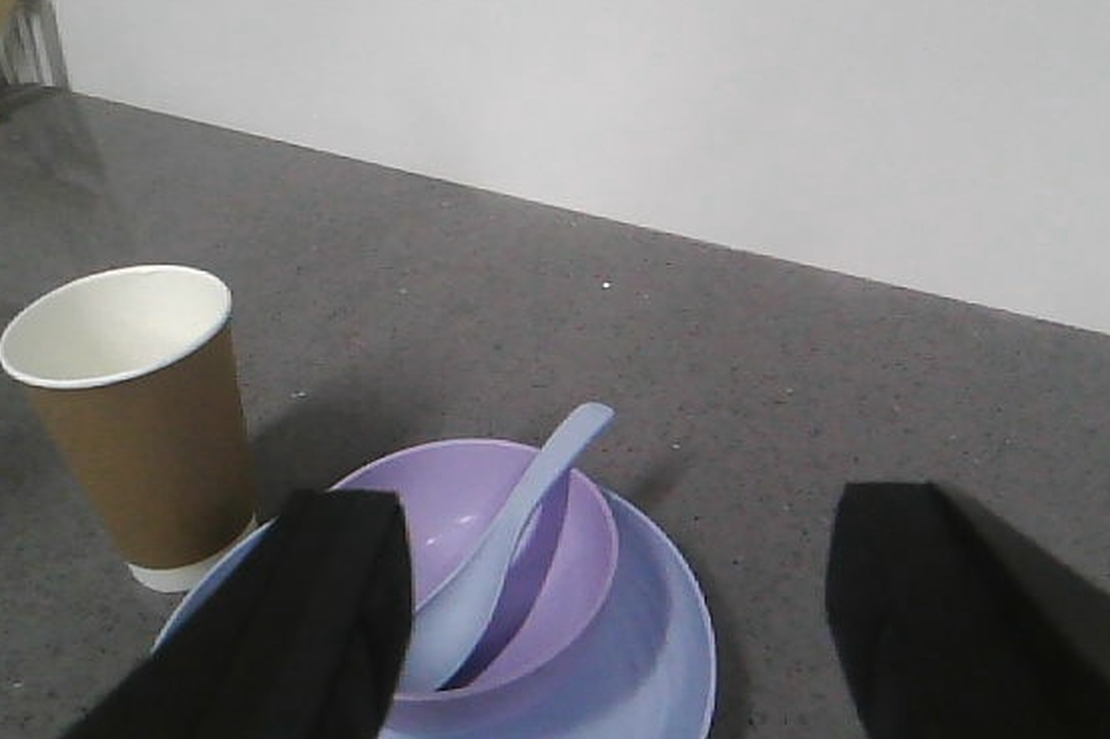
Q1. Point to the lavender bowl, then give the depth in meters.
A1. x=571, y=535, 0.445 m

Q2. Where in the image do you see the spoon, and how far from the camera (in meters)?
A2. x=506, y=535, 0.428 m

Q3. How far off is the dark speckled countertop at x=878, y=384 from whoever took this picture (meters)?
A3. 0.585

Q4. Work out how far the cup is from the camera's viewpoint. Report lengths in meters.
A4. 0.399

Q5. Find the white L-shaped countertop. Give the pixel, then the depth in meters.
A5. Not in the image

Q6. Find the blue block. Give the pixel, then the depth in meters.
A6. No blue block in this image

